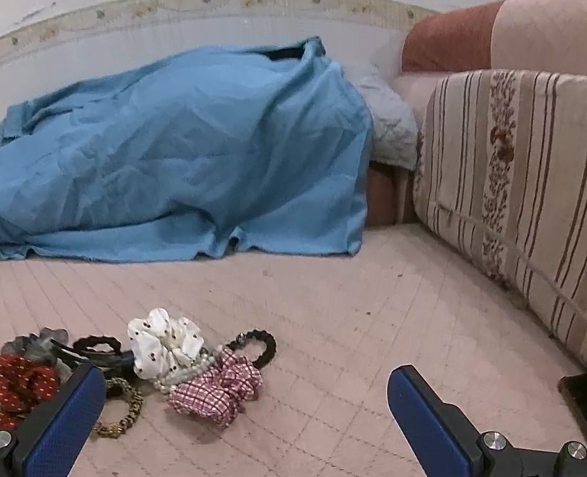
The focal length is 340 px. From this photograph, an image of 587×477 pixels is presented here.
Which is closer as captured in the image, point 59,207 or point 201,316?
point 201,316

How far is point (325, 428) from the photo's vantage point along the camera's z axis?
258mm

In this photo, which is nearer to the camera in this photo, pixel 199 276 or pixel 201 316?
pixel 201 316

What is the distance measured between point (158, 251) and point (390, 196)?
1.606 ft

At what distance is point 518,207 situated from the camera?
0.408m

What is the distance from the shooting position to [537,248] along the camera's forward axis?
0.375 meters

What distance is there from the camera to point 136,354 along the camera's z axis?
28.3 centimetres

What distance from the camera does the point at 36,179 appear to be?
0.526 meters

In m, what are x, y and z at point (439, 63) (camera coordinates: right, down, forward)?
(0.365, -0.426, 0.698)

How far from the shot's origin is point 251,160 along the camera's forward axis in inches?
22.97

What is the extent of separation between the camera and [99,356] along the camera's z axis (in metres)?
0.277

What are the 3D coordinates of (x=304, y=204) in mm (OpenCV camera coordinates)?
(20, -62, 619)

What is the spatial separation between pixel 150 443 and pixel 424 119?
69.7cm

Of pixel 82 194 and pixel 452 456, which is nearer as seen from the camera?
pixel 452 456

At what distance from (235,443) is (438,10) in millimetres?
1208

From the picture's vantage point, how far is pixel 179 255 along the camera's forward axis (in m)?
0.544

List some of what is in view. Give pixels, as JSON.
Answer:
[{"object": "leopard band", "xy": [120, 409]}, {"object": "striped sofa cushion", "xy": [558, 229]}, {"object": "black ring", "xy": [256, 345]}]

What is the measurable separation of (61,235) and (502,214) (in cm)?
76.6
